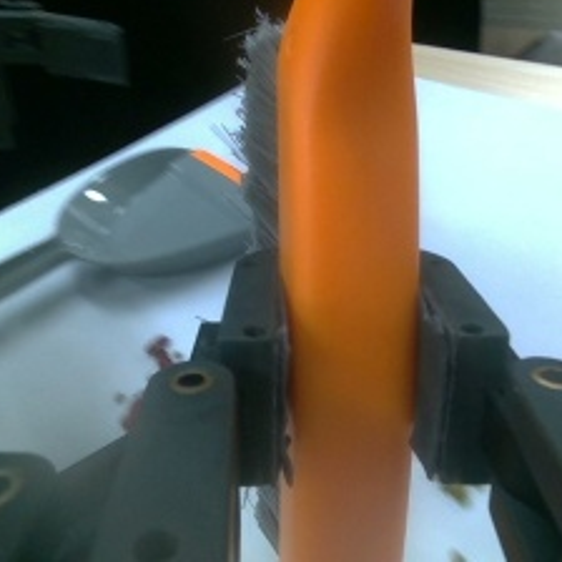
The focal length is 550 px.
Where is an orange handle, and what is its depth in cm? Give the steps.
Position in the image: (347, 109)
Opposite edges: (282, 260), (417, 260)
Span in the image = 417 - 282 = 135 px
Actual span ~ 2.1 cm
Depth = focal length * actual span / span in the image = 550 * 2.1 / 135 = 8.6 cm
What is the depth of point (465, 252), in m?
0.314
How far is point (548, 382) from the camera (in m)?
0.068
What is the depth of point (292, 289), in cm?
8.8
